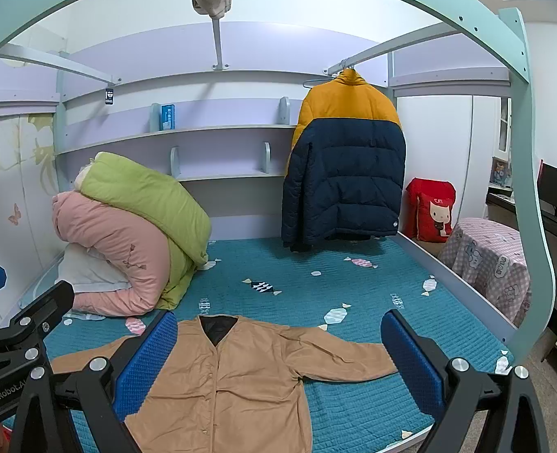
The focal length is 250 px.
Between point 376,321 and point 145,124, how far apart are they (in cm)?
148.7

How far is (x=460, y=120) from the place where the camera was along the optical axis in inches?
58.62

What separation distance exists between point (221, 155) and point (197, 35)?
0.752m

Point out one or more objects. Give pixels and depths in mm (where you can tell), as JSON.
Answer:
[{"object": "checked cloth", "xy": [485, 261], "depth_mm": 817}, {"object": "teal bed frame post", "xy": [531, 229]}]

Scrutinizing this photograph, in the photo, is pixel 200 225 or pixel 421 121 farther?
pixel 421 121

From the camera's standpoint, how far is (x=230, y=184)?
1358mm

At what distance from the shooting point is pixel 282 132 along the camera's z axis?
1.312m

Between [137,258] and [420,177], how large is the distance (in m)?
1.789

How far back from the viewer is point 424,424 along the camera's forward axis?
403mm

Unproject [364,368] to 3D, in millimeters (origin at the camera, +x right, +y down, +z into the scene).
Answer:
(249, 401, 612)

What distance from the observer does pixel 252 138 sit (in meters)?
1.304

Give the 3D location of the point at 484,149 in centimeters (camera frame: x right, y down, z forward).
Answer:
(168.8, -66.5, 149.1)

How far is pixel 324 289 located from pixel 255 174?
26.27 inches

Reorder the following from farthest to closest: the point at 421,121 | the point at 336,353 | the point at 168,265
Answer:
the point at 421,121, the point at 168,265, the point at 336,353

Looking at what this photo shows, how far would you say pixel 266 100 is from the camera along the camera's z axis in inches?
50.38

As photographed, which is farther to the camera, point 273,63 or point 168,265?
point 273,63

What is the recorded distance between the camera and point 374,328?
2.519ft

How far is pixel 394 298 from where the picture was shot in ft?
3.012
